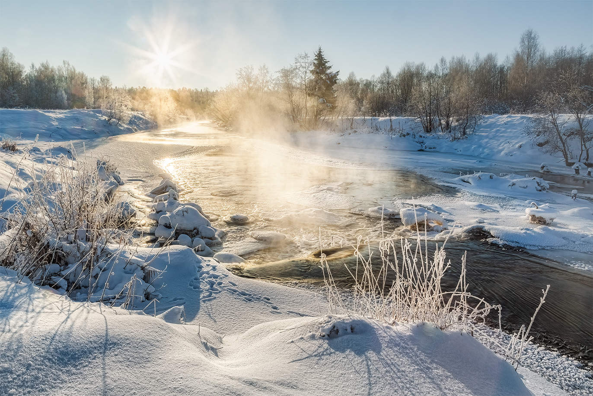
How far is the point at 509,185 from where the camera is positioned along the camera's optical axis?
10.8 meters

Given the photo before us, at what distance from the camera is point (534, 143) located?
1759 cm

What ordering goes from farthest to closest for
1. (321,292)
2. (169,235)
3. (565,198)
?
(565,198) > (169,235) > (321,292)

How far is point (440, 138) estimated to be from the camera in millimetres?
22891

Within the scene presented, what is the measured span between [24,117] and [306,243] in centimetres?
2723

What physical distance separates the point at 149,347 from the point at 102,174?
985 centimetres

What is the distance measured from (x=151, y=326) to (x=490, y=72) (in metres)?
58.9

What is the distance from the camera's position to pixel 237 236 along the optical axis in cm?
665

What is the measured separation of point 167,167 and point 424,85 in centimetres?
2376

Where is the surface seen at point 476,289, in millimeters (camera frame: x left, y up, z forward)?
(-2502, -1270, 4660)

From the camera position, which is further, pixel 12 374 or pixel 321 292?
pixel 321 292

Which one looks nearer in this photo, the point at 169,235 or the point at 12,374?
the point at 12,374

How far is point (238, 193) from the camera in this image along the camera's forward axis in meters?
10.1

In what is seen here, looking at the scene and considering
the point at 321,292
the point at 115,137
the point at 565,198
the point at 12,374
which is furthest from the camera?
the point at 115,137

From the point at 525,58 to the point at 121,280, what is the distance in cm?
6348

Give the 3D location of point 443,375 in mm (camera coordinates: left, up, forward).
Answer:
(-851, -1024, 1934)

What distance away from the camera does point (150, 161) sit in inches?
611

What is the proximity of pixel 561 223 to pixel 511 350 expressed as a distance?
21.8ft

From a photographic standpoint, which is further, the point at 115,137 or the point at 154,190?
the point at 115,137

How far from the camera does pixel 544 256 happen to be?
5.73 m

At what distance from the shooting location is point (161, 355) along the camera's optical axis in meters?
1.84

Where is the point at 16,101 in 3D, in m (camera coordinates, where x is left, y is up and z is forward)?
(38.10, 13.16, 45.47)

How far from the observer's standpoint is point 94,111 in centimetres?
3350
